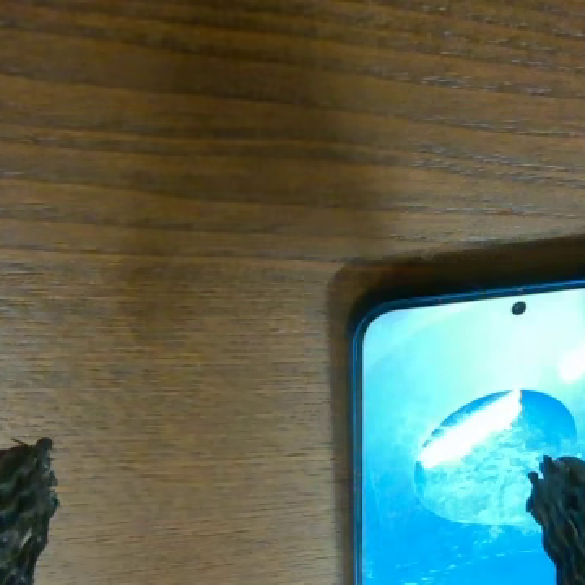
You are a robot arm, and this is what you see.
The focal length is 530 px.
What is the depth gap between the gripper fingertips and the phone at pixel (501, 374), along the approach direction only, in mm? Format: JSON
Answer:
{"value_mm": 33}
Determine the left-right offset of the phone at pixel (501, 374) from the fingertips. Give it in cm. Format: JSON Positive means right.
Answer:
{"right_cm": 4.7}
